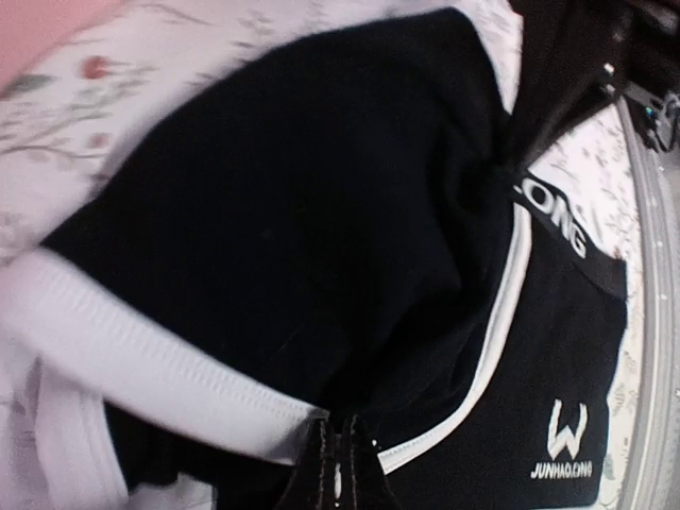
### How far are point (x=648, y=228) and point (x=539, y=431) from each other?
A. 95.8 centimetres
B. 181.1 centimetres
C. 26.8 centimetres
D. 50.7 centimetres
C

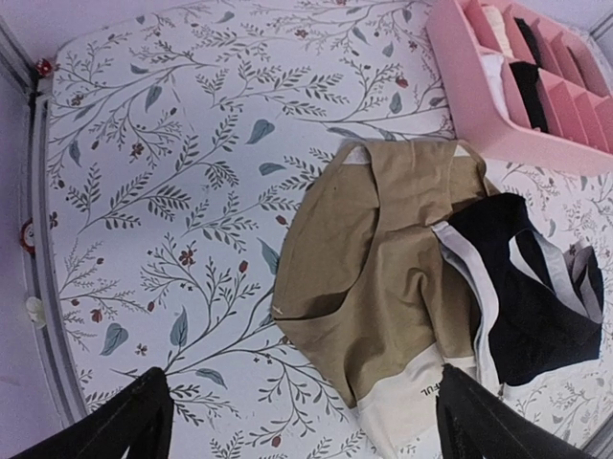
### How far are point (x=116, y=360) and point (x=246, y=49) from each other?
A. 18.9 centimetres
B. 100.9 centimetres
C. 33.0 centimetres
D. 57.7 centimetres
C

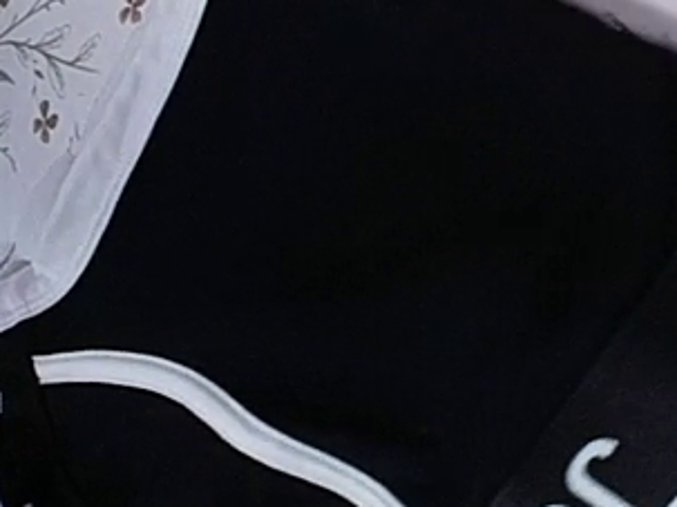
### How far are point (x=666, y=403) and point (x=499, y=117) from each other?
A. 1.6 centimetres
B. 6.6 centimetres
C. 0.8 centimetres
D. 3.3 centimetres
B

